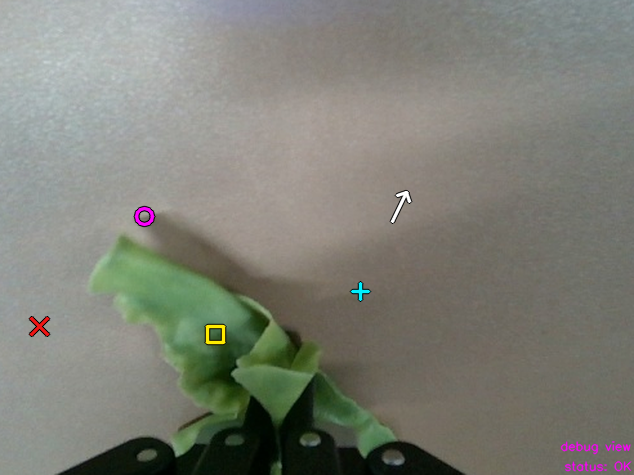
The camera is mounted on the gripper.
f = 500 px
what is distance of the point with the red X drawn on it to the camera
151 mm
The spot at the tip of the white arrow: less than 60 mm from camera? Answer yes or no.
no
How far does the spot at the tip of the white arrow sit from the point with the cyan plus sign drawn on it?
32 mm
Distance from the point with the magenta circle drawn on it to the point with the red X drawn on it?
51 mm
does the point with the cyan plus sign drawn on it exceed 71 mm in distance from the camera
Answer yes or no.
yes
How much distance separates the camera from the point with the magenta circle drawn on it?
138 mm
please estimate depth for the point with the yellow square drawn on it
143 mm
